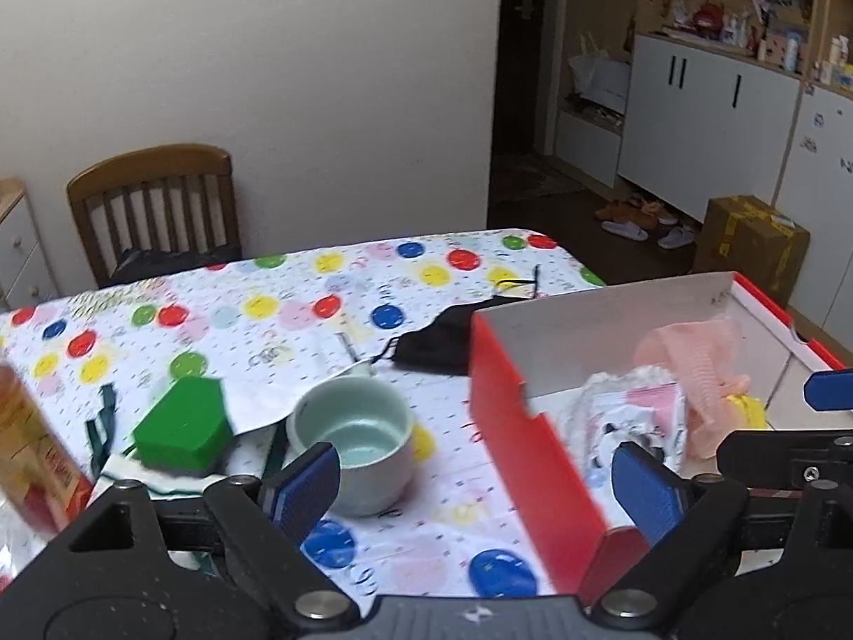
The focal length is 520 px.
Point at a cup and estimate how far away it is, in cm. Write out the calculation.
Location: (355, 413)
Edges: (322, 383), (398, 498)
Span in the image = √((398 − 322)² + (498 − 383)²) = 138 px
Actual span ≈ 9.7 cm
Depth = focal length × actual span / span in the image = 520 × 9.7 / 138 = 36.6 cm
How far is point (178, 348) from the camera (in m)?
0.485
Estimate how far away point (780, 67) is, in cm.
161.7
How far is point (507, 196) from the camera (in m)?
2.677
